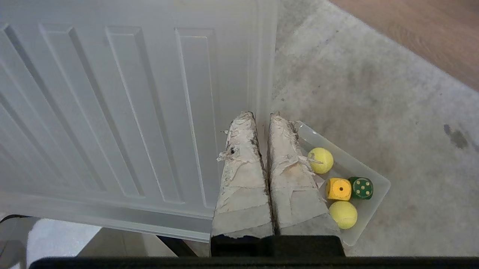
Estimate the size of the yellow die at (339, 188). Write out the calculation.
Actual size: about 5.7 cm
Edge pixels: (326, 187), (351, 190)
Size in the image = sqrt((351 - 326)^2 + (190 - 187)^2) = 25 px
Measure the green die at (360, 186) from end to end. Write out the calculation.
Actual size: about 5.1 cm
Edge pixels: (360, 177), (360, 199)
Size in the image = 199 - 177 = 22 px
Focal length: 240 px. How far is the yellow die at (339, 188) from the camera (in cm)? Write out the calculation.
Distance = focal length * actual size / size in the image = 240 * 5.7 / 25 = 54.7 cm
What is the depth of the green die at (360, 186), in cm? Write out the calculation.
Distance = focal length * actual size / size in the image = 240 * 5.1 / 22 = 55.6 cm
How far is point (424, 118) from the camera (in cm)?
66.2
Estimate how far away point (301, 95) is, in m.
0.706
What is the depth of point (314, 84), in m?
0.715
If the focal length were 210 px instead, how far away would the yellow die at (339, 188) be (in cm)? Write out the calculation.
Distance = focal length * actual size / size in the image = 210 * 5.7 / 25 = 47.9 cm
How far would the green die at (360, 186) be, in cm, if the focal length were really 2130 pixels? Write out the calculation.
Distance = focal length * actual size / size in the image = 2130 * 5.1 / 22 = 493.8 cm
